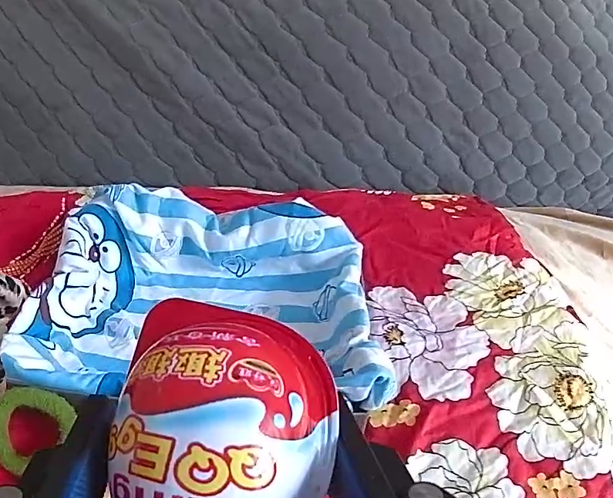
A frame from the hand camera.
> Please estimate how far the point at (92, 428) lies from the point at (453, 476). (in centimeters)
30.1 centimeters.
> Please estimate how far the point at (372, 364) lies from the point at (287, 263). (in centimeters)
19.1 centimeters.
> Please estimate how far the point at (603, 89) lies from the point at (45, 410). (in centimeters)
96.1 centimeters.
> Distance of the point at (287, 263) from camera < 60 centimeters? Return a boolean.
True
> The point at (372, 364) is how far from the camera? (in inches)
12.8 inches.
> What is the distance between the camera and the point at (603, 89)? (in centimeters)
71.9 centimeters.
